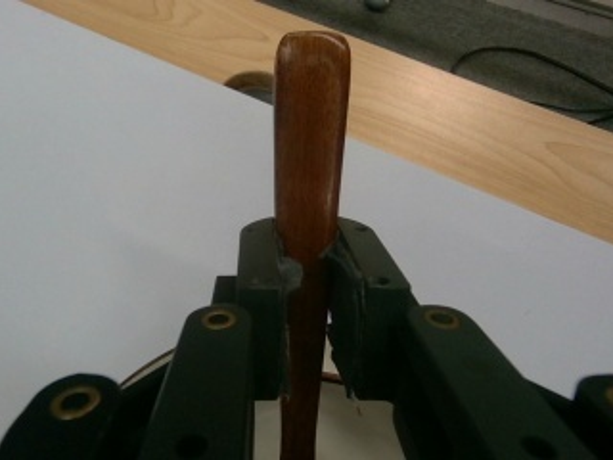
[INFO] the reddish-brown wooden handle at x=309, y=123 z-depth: 0.082 m
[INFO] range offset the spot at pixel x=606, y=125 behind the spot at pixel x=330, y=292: 1.064 m
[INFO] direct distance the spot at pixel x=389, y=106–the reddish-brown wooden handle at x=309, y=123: 0.212 m
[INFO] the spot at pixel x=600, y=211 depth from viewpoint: 0.260 m
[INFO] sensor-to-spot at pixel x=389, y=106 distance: 0.278 m
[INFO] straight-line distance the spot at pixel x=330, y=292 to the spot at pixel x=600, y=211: 0.236 m
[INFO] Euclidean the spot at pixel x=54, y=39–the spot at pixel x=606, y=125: 1.316 m
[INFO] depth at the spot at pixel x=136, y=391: 0.064 m
